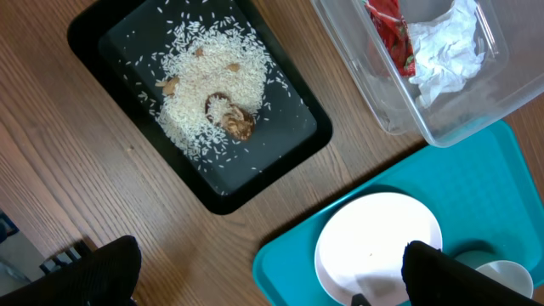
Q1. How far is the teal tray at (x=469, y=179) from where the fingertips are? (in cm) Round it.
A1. 42 cm

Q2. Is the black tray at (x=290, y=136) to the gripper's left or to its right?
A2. right

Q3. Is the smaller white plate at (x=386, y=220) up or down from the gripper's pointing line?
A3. down

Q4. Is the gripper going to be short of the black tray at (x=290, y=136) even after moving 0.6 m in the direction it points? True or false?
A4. false

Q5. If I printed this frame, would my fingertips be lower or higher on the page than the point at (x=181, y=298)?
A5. higher

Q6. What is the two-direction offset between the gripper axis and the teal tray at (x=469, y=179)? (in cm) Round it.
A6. 29 cm to the right, 14 cm down

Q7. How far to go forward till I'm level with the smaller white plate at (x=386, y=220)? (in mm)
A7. 247 mm

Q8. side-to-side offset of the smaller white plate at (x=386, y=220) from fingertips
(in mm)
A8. 164 mm to the right

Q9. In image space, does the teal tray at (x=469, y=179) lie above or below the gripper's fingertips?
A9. above

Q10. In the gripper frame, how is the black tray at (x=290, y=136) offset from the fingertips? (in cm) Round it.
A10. 2 cm to the right, 7 cm down, 27 cm forward

